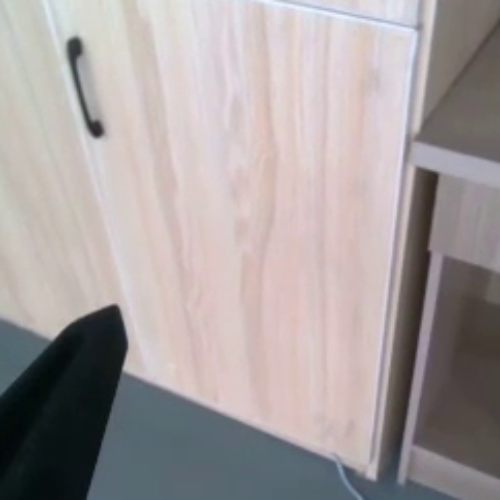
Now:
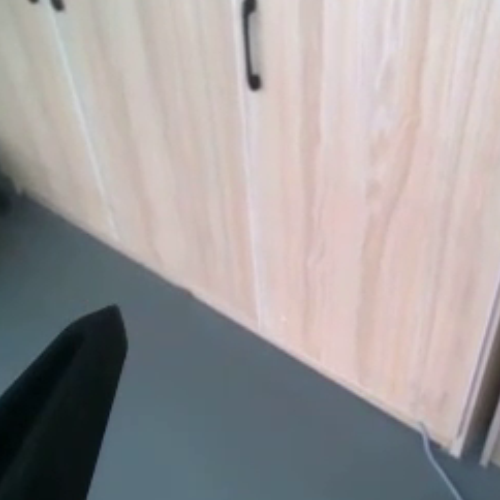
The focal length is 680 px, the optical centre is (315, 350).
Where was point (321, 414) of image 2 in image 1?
[228, 457]
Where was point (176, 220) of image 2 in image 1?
[40, 276]
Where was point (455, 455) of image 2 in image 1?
[372, 478]
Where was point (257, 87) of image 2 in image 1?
[99, 134]
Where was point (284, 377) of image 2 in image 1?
[184, 424]
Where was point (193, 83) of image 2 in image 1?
[29, 134]
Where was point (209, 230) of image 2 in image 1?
[78, 284]
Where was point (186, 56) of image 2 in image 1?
[17, 106]
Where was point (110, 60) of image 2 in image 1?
out of view
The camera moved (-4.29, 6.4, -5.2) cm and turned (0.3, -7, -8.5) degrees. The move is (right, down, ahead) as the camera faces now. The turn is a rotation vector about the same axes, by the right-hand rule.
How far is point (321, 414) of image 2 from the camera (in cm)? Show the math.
Same point in image 1: (228, 457)
Lens distortion: small
With the camera's turn undone = (228, 457) rotated by (-0.3, 7, 8.5) degrees = (296, 452)
Disparity in y = 452 - 414 = 38 px
Pixels from centre = 452 - 350 = 102 px
Depth = (focal length * move down - pixels from centre * move ahead) / disparity = (680 * 6.4 - 102 * (-5.2)) / 38 = (4352 - (-530.4)) / 38 = 4882.4 / 38 = 128.5 cm
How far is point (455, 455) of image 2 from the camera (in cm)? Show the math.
Same point in image 1: (372, 478)
Lens distortion: small
With the camera's turn undone = (372, 478) rotated by (-0.3, 7, 8.5) degrees = (436, 497)
Disparity in y = 497 - 455 = 42 px
Pixels from centre = 497 - 350 = 147 px
Depth = (focal length * move down - pixels from centre * move ahead) / disparity = (680 * 6.4 - 147 * (-5.2)) / 42 = (4352 - (-764.4)) / 42 = 5116.4 / 42 = 121.8 cm
